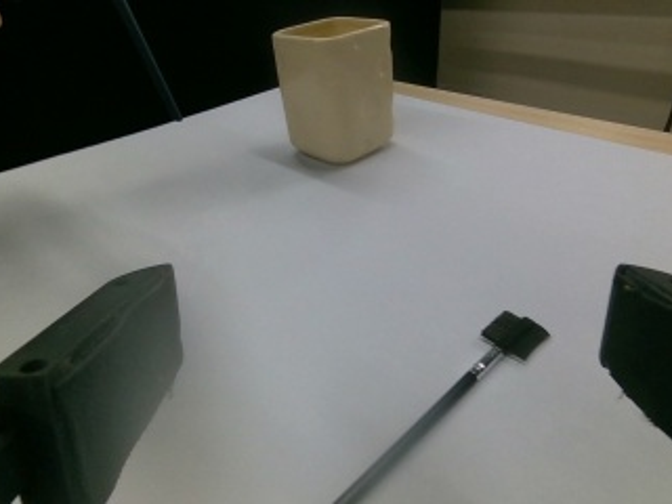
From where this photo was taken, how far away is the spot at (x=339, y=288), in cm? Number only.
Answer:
27.5
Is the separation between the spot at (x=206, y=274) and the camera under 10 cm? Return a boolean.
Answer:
False
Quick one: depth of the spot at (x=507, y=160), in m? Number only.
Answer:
0.389
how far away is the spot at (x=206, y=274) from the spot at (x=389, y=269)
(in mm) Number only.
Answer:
120
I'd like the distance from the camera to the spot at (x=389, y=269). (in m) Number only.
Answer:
0.285
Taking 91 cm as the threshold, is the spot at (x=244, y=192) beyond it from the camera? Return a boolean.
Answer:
False
